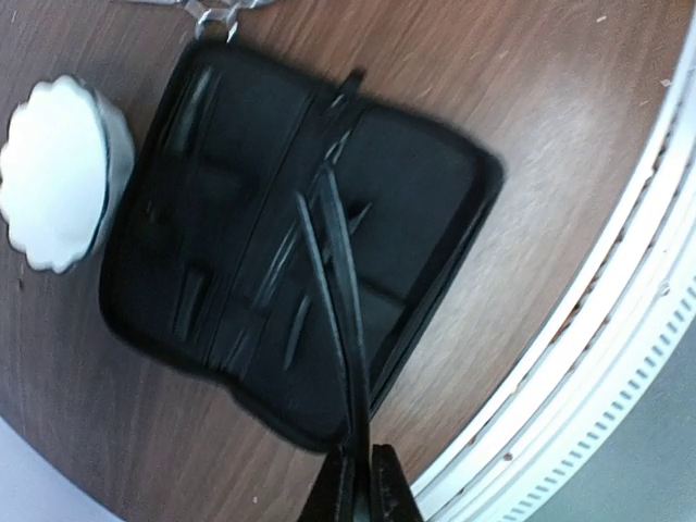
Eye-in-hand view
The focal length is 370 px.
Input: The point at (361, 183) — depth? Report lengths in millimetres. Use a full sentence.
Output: Looking through the camera, the point at (361, 183) is about 204 mm away.
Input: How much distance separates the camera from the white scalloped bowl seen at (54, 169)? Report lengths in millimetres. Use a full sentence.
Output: From where the picture was taken, the white scalloped bowl seen at (54, 169) is about 186 mm away.
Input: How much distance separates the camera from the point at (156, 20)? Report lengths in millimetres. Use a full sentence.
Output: The point at (156, 20) lies at roughly 198 mm from the camera.
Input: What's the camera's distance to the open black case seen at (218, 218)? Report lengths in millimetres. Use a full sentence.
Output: From the viewpoint of this photo, the open black case seen at (218, 218) is 216 mm away.
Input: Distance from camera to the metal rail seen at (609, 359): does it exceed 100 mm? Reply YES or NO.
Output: YES.
